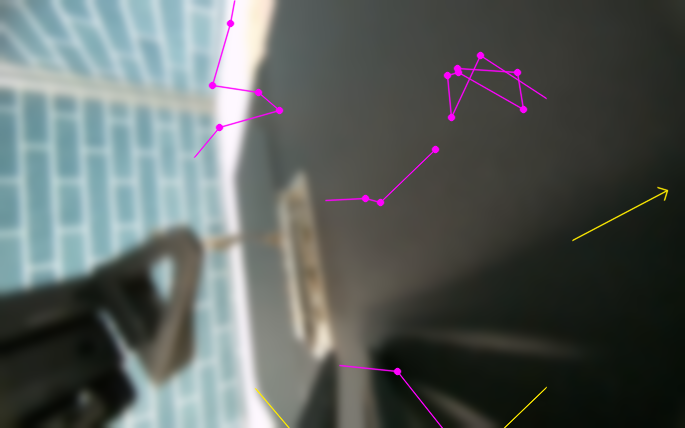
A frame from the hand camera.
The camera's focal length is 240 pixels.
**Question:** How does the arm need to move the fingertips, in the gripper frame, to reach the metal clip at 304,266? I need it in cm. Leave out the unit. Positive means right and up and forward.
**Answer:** [-2.4, 0.3, 5.4]

